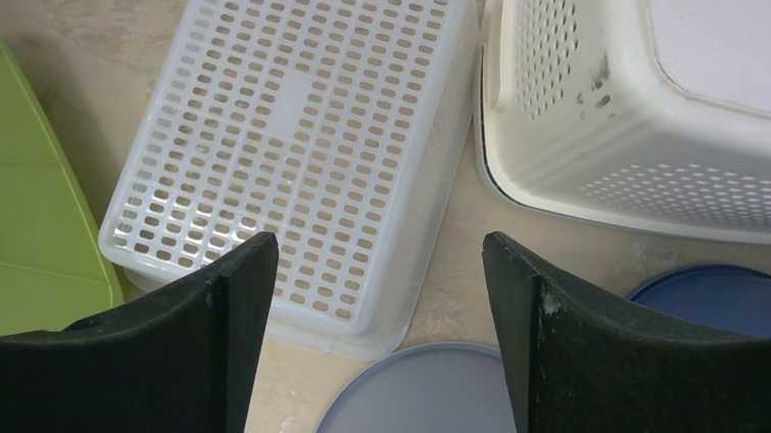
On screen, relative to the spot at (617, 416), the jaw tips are higher.
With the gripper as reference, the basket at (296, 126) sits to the left.
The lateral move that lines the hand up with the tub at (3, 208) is 32.6 cm to the left.
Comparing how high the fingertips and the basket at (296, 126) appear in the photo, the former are lower.
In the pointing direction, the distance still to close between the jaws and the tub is 14.4 cm.
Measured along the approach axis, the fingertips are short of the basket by 14.6 cm.
